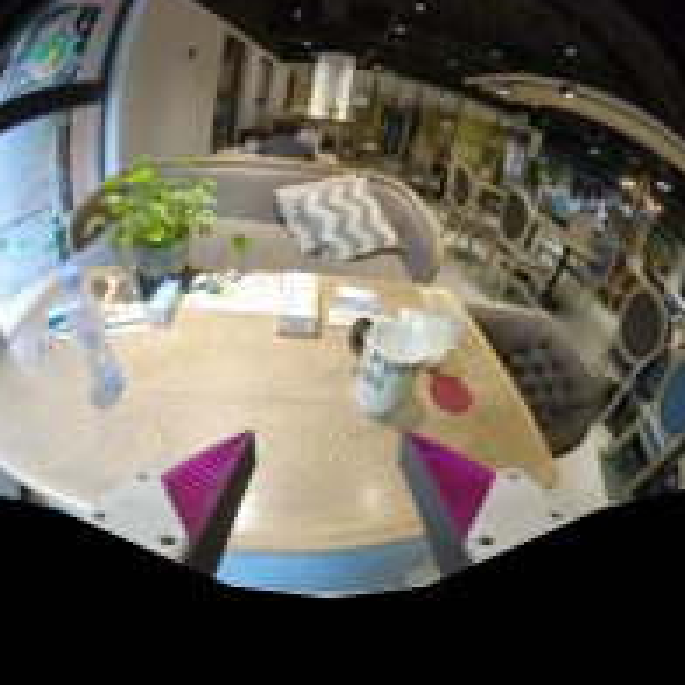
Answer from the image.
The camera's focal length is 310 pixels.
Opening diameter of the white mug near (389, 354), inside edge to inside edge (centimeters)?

8.4

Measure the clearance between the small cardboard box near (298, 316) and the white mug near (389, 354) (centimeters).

7.8

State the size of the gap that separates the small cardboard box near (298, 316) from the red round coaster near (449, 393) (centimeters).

23.1

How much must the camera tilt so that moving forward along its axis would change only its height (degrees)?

48

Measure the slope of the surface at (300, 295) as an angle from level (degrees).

1

